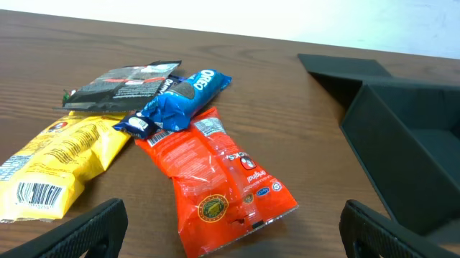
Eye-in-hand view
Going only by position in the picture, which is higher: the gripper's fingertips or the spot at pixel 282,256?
The gripper's fingertips are higher in the picture.
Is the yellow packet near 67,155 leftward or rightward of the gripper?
Confirmed: left.
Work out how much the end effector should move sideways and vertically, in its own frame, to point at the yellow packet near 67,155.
The gripper should go 15.2 cm left and 4.4 cm down.
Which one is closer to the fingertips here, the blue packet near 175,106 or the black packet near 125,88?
The nearer one: the blue packet.
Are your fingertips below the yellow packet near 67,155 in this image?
Yes.
